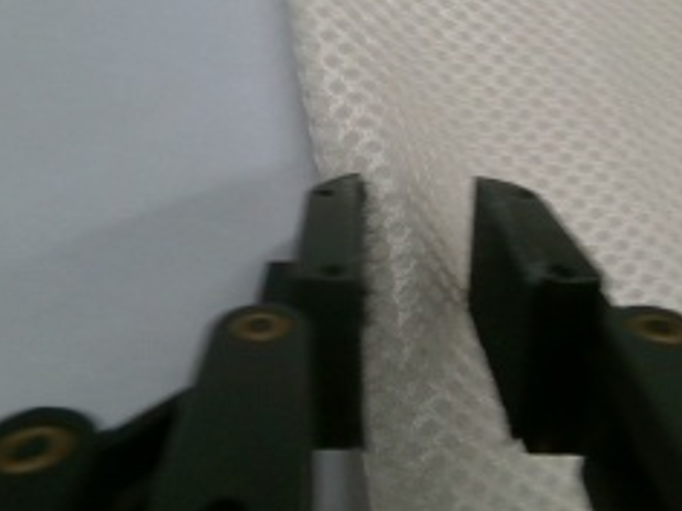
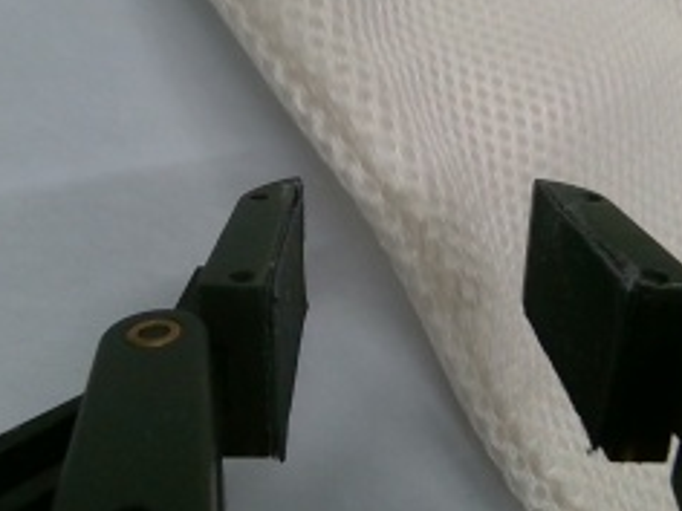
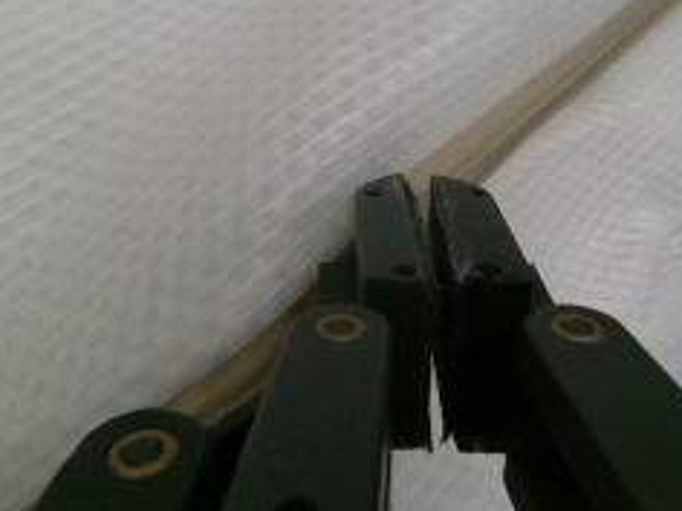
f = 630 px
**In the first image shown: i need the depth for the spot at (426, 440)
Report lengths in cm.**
11.4cm.

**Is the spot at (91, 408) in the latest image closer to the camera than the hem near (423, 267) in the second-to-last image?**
Yep.

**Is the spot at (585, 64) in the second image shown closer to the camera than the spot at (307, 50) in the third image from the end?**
Nope.

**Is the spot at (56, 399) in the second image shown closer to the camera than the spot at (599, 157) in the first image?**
Yep.

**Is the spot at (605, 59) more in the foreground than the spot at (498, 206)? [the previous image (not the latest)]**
Nope.

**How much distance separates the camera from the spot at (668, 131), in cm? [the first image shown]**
16.8cm.

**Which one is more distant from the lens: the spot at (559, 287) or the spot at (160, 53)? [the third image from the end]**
The spot at (160, 53).

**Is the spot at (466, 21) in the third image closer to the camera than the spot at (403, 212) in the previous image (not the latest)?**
Nope.

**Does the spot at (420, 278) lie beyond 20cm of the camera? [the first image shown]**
Nope.

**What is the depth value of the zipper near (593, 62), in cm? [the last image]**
17.4cm.

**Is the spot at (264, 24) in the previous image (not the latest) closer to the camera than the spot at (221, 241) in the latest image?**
Nope.

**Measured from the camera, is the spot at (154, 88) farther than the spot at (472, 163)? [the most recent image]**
Nope.

